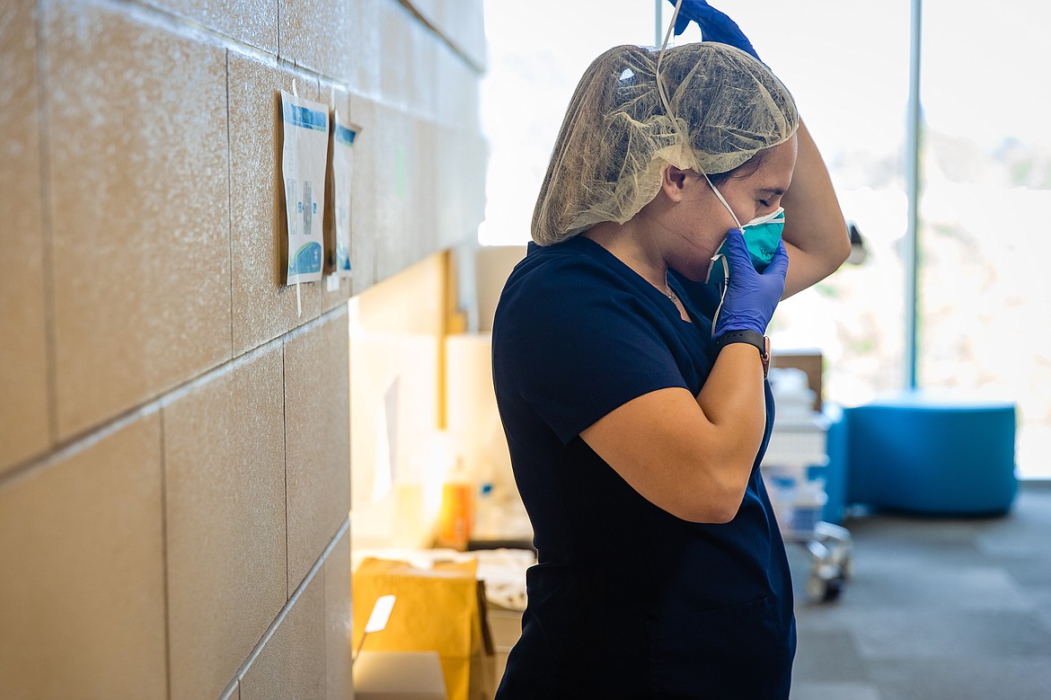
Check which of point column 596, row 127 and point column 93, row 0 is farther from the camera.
Point column 596, row 127.

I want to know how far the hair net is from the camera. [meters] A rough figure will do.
1.5 m.

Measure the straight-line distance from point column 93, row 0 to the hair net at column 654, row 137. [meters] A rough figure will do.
0.6 m.

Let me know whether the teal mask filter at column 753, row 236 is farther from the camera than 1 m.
Yes.

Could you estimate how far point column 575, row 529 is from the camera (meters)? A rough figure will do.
1.5 m.

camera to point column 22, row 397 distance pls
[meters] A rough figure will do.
1.0 m.

